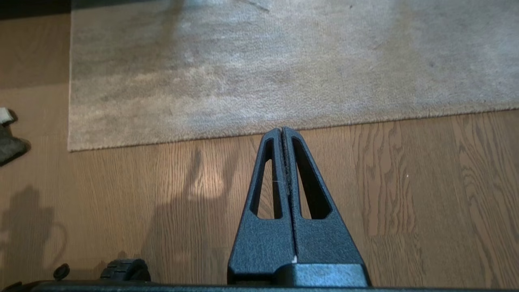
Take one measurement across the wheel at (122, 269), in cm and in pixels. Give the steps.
Actual span ≈ 9.4 cm
Opposite edges: (104, 269), (147, 270)
Span in pixels = √((147 − 104)² + (270 − 269)²) = 43 px
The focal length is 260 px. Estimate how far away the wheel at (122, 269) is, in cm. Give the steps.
Depth = focal length × actual span / span in pixels = 260 × 9.4 / 43 = 56.8 cm
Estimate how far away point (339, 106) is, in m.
0.659
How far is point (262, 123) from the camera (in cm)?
66.3
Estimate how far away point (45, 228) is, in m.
0.664
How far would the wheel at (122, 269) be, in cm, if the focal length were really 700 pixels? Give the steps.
Depth = focal length × actual span / span in pixels = 700 × 9.4 / 43 = 153.0 cm
